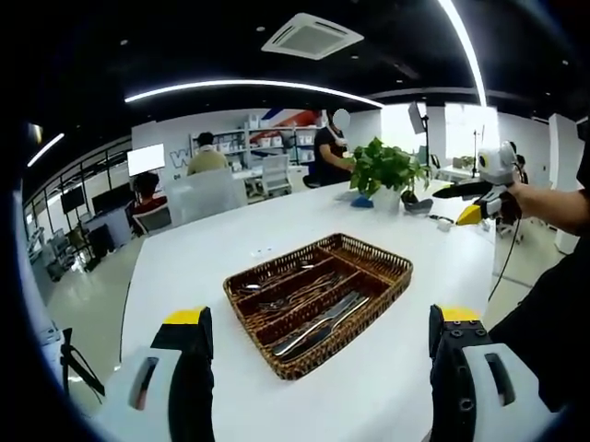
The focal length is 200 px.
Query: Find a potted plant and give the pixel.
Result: x=383, y=170
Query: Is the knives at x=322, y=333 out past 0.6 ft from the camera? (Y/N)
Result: Y
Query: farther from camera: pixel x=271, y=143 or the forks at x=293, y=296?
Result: Pixel x=271, y=143, it's more distant.
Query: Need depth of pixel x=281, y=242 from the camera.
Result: 2.1 ft.
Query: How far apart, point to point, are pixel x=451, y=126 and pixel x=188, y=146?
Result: Roughly 22.2 ft in a straight line.
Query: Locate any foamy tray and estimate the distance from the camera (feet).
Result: The camera can't see the foamy tray from here.
